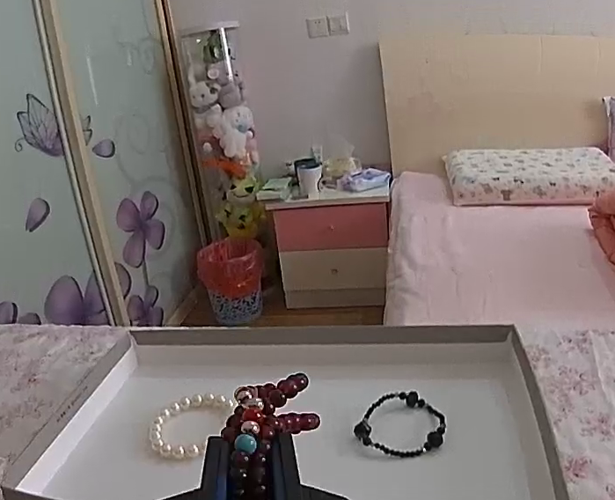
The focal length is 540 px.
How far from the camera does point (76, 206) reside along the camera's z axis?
1.577m

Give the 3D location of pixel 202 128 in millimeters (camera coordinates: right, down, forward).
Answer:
(-419, -506, 2168)

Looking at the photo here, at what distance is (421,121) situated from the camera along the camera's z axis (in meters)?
2.126

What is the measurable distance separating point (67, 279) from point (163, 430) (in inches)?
51.25

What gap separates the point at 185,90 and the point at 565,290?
68.60 inches

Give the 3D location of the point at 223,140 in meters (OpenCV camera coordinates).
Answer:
(-0.330, -0.447, 2.154)

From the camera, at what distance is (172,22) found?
222.5 centimetres

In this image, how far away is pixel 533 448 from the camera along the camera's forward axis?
295 millimetres

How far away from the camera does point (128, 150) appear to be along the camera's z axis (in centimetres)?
187.9

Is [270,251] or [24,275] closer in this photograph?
[24,275]

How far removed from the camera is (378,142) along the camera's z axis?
89.20 inches

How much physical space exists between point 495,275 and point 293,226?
3.163ft

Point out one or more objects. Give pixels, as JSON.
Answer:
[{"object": "dark red strand", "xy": [253, 439]}]

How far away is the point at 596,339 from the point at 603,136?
6.316 feet

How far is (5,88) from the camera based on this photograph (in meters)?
1.268

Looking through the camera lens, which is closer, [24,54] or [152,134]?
[24,54]

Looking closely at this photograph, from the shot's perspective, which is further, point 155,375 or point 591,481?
point 155,375

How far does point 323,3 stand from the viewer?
2112 millimetres
